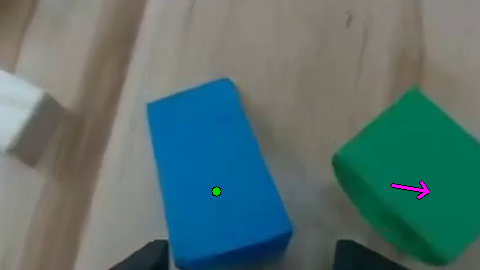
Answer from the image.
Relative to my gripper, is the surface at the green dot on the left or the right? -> Left!
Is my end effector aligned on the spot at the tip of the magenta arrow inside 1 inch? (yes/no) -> no
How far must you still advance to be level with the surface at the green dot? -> Something like 0.3 inches.
